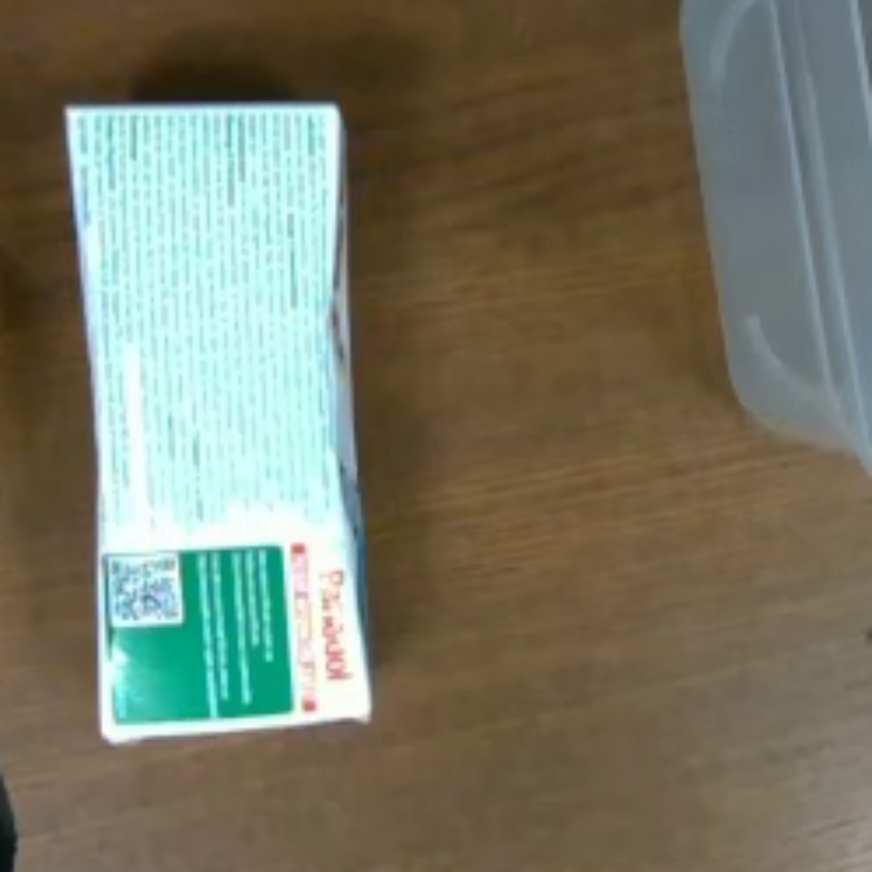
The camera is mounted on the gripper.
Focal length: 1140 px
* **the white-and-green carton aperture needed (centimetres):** 5
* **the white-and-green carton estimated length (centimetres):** 12
